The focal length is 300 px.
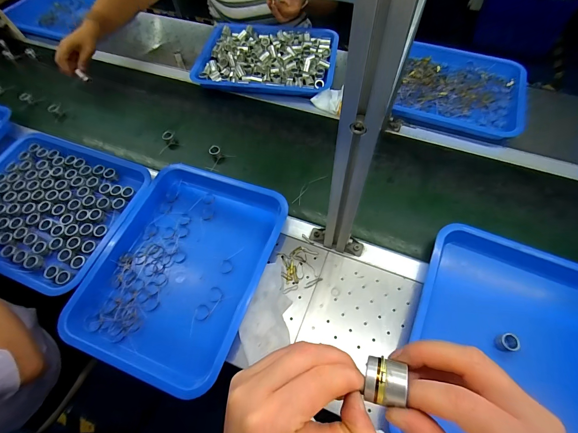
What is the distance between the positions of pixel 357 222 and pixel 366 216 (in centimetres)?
2.7

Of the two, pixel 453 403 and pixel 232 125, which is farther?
pixel 232 125

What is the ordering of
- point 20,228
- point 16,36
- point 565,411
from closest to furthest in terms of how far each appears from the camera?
point 565,411
point 20,228
point 16,36

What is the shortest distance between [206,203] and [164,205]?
92mm

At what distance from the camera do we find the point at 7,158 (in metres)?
0.661

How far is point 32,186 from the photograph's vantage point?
0.634 m

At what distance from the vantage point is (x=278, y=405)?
0.489 feet

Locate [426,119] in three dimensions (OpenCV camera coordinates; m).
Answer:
(0.331, -0.233, 0.715)

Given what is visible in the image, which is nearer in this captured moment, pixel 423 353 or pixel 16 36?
pixel 423 353

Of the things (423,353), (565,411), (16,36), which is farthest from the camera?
(16,36)

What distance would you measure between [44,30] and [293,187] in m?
1.050

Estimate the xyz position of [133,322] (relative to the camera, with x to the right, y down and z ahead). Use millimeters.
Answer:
(-269, 184, 515)

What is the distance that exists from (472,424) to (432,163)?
608 mm

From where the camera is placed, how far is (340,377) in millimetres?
164

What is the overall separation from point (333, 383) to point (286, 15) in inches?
35.34

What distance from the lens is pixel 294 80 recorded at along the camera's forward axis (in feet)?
2.555

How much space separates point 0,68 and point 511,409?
129.9 cm

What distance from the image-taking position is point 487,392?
15.6cm

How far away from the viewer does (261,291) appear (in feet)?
1.699

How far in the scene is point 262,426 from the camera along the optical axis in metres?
0.142

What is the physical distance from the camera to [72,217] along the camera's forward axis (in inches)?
23.51

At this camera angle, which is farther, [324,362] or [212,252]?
[212,252]

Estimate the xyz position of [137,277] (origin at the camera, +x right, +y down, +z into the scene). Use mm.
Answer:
(-282, 113, 552)
